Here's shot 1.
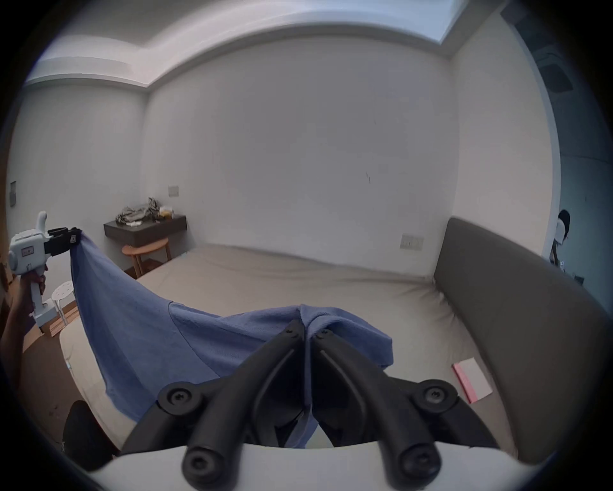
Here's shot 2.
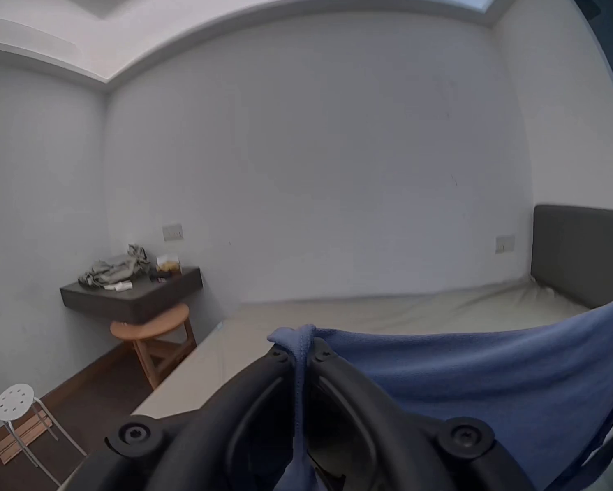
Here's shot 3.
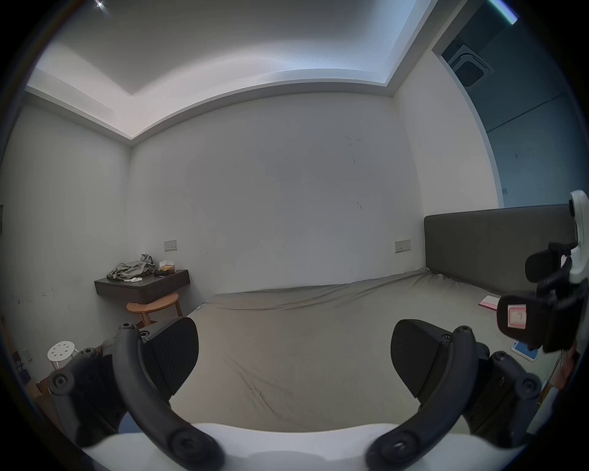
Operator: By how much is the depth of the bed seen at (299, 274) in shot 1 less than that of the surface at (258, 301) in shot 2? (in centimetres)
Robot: 26.6
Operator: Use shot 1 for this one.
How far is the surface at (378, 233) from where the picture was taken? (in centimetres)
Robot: 123.1
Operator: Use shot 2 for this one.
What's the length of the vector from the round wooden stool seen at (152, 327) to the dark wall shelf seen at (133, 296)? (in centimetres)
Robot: 19.6
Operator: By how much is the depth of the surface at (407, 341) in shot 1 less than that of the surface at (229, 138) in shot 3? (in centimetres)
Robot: 75.6
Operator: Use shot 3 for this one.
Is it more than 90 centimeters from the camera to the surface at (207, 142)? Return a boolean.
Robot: true
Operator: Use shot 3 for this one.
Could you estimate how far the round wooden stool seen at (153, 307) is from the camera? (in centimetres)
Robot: 84.9
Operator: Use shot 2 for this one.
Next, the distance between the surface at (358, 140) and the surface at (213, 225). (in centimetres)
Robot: 100.5
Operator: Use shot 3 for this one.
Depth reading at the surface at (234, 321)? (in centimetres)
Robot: 92.5
